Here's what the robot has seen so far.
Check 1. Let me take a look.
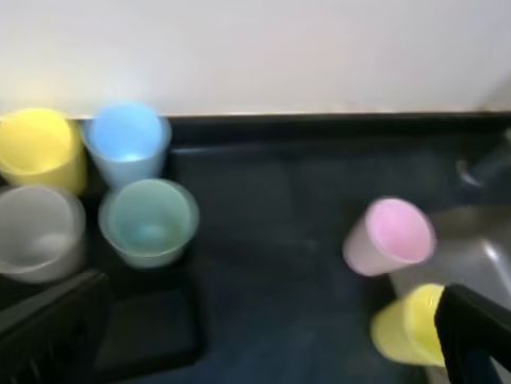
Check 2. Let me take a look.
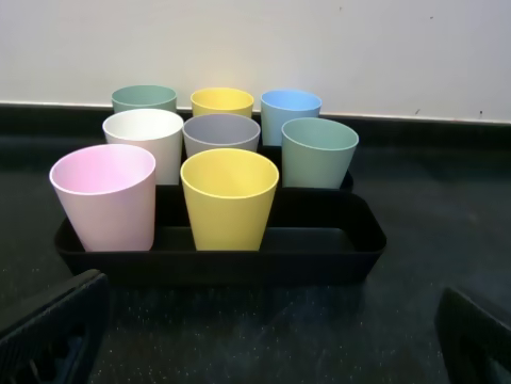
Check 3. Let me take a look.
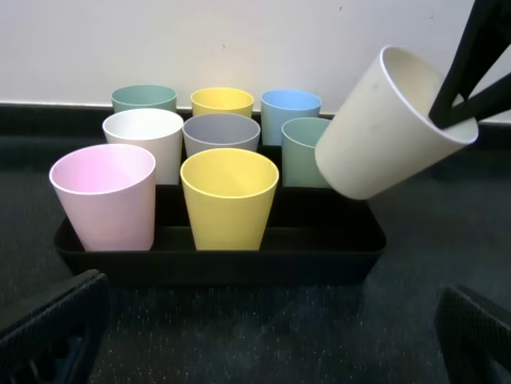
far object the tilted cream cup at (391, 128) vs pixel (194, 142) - Pixel (194, 142).
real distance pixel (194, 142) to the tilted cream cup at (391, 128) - 0.180 m.
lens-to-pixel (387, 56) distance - 0.213 m.
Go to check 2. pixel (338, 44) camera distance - 0.442 m.
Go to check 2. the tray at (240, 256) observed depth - 0.261 m.
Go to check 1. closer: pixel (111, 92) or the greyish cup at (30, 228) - The greyish cup at (30, 228).
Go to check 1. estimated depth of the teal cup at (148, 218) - 0.318 m.
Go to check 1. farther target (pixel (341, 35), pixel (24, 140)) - Pixel (341, 35).
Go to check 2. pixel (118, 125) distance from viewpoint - 0.349 m.
